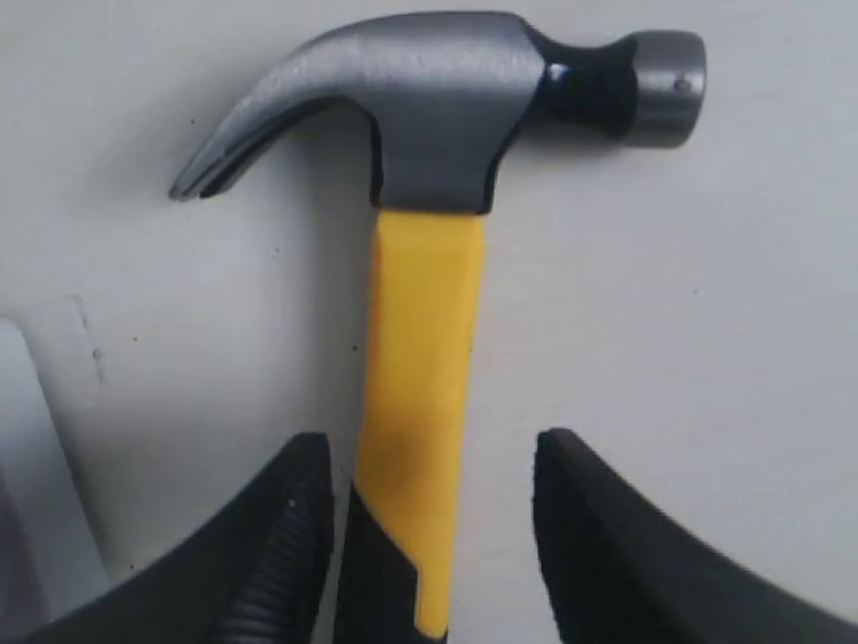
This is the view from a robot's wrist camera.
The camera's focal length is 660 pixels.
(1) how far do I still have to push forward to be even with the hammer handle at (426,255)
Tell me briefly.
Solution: 1.3 inches ahead.
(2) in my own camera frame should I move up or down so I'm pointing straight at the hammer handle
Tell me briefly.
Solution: Up in the wrist-cam view.
